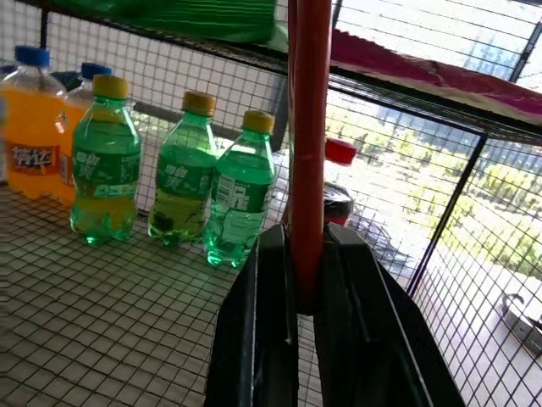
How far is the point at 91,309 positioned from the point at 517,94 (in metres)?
0.28

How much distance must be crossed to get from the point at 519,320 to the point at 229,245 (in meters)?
0.36

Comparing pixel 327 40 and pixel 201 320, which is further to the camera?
pixel 201 320

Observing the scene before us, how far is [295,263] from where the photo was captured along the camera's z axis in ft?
0.25

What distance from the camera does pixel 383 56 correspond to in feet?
0.43

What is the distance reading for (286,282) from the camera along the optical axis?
6.9 centimetres

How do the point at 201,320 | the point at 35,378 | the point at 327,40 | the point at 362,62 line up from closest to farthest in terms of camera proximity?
the point at 327,40, the point at 362,62, the point at 35,378, the point at 201,320

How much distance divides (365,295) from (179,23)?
0.13 m

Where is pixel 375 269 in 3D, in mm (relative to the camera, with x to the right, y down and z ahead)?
(23, 14, 70)

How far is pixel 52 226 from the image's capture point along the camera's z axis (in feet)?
1.06

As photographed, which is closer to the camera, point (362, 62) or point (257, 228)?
point (362, 62)

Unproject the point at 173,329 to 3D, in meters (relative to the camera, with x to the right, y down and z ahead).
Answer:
(-0.071, 0.096, 0.252)

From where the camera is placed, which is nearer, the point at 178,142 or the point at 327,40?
the point at 327,40

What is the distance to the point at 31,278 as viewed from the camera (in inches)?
10.07

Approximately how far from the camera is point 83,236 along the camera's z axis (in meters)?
0.32

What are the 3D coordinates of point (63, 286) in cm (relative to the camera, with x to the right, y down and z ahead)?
(-15.9, 6.5, 25.7)

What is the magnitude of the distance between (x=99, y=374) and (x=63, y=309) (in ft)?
0.21

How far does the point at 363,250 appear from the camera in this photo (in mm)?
75

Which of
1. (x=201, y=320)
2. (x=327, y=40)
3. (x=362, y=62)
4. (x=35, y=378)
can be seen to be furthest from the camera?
(x=201, y=320)

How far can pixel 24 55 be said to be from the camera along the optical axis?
12.52 inches

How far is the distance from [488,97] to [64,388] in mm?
256

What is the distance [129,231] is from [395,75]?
288 mm

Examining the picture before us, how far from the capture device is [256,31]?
0.14 m
